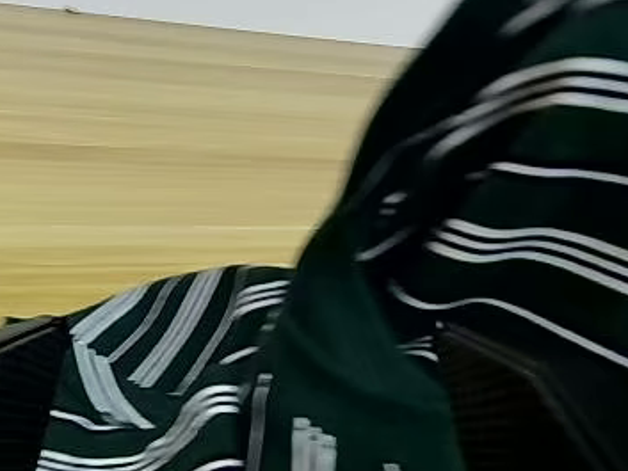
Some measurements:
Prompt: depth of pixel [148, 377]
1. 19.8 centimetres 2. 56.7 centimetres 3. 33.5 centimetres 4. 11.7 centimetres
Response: 1.

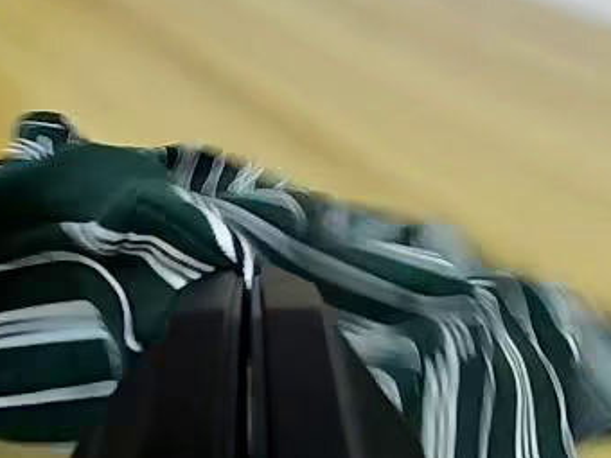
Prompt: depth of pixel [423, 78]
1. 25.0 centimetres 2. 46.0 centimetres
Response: 2.

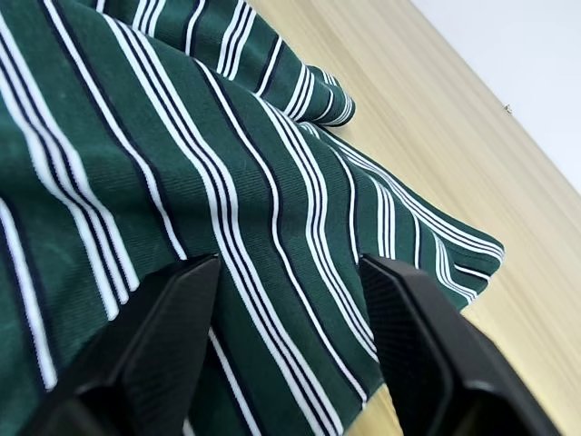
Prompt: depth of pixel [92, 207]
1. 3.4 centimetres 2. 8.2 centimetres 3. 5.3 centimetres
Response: 2.

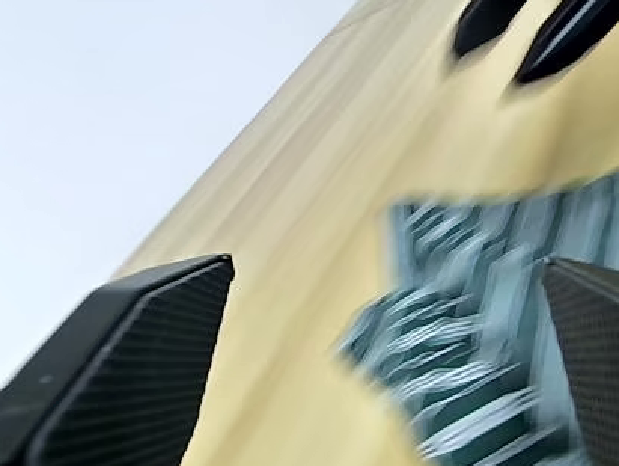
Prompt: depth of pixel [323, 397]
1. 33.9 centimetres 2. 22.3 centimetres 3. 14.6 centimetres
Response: 1.

